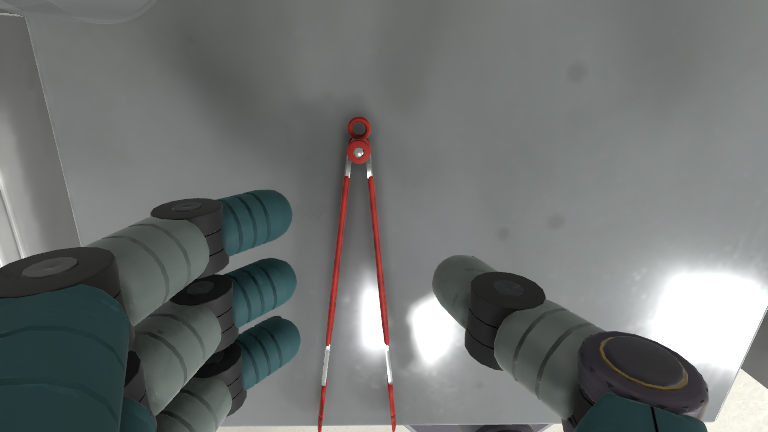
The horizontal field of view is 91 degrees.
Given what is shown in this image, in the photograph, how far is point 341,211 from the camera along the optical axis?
0.885 feet

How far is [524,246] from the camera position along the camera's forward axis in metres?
0.315

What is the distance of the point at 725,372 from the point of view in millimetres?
375

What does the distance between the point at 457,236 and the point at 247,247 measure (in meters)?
0.185

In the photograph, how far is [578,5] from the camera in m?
0.255

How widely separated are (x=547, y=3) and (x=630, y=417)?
252 mm

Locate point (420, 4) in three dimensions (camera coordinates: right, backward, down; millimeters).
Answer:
(24, -249, -139)

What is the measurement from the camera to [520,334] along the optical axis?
14.3 cm

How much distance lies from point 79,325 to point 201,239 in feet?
0.201

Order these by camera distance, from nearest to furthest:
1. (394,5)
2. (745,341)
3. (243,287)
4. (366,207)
(243,287)
(394,5)
(366,207)
(745,341)

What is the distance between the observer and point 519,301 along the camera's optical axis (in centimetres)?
15.5

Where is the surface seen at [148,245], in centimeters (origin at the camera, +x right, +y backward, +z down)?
(-7.6, -12.2, 0.9)

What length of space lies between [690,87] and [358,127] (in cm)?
24.4

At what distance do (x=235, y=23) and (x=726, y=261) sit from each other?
17.15 inches

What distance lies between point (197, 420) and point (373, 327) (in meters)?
0.196

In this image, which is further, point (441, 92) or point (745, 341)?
point (745, 341)

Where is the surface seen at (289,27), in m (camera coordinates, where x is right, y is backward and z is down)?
(-0.062, -0.250, -0.124)

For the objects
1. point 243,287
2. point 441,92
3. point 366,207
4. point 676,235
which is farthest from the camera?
point 676,235

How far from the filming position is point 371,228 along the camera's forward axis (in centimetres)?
30.2

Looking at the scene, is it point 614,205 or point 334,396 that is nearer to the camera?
point 614,205

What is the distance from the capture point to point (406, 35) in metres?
0.255

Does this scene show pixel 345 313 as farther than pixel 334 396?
No

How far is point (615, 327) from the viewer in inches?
13.73
